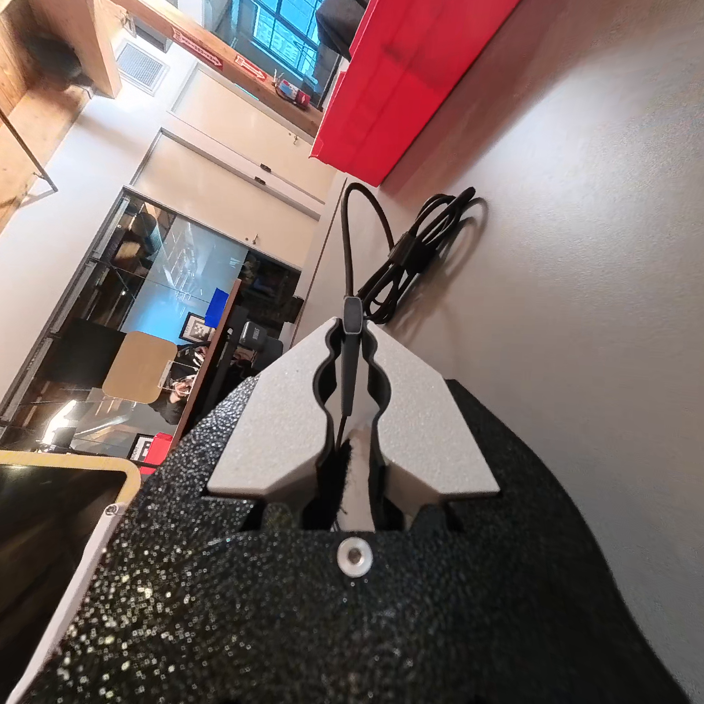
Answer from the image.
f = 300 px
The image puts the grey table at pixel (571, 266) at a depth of 129 mm.
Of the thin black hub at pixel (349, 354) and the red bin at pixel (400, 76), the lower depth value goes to the thin black hub.
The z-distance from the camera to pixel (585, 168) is 140 mm.
